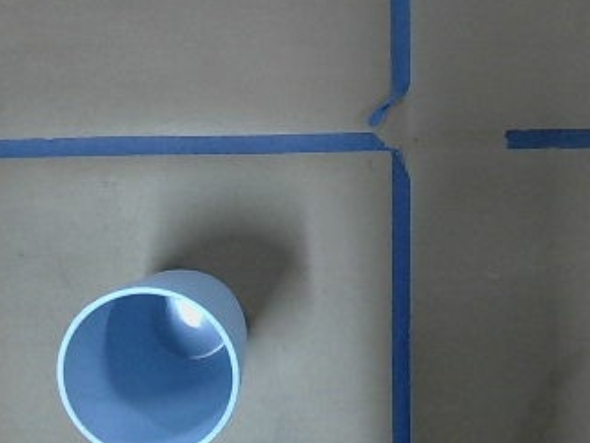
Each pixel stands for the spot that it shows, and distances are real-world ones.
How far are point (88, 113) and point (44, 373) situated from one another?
14.8 cm

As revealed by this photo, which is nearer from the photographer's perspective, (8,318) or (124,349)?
(124,349)

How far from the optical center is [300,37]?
443 mm

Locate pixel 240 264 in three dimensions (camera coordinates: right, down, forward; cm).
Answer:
(-3.0, 2.4, 46.3)

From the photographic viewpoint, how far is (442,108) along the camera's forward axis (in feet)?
1.451

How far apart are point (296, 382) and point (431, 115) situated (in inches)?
6.50

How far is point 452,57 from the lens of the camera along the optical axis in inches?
17.25

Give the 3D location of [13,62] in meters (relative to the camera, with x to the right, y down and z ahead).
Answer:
(-0.147, -0.083, 0.456)

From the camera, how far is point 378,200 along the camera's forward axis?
452 mm

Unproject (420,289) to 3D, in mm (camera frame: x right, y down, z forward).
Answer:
(69, 37, 457)

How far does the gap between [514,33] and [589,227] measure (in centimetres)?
11.1

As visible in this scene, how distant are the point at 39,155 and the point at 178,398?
5.94 inches

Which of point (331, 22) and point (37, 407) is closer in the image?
point (331, 22)

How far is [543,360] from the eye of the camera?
0.457 metres

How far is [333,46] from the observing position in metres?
0.442

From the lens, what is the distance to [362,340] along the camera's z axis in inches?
18.25

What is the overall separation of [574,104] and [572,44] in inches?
1.21

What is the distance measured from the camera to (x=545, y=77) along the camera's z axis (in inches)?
17.16

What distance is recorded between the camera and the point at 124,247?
46.7 centimetres

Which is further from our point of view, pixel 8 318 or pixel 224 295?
pixel 8 318

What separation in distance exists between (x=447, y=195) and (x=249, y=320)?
129 mm
